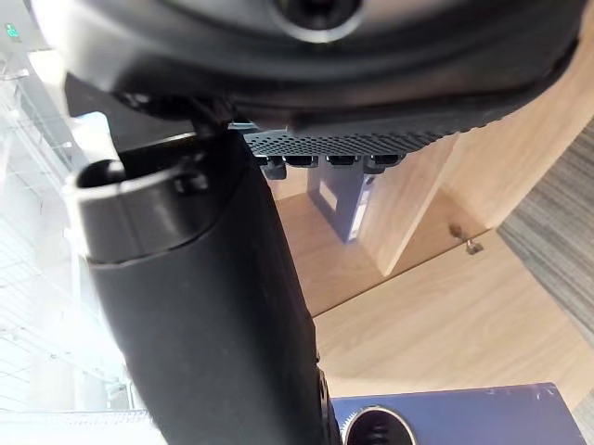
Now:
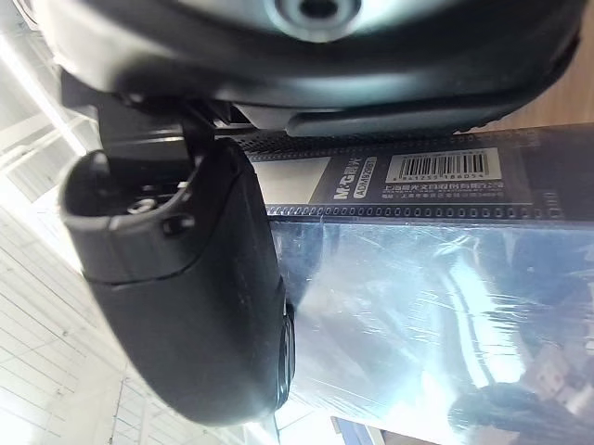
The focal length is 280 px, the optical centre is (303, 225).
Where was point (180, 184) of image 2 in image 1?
moved
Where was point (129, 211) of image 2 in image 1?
moved
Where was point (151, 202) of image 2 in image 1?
moved
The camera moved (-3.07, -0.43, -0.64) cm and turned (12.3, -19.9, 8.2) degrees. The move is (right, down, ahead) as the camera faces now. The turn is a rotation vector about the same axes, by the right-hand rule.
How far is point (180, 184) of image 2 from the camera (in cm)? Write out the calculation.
Match in image 1: it moved, so can't triangulate
Estimated depth ≈ 5.6 cm
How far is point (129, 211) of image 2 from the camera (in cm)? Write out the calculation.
Match in image 1: it moved, so can't triangulate
Estimated depth ≈ 5.6 cm
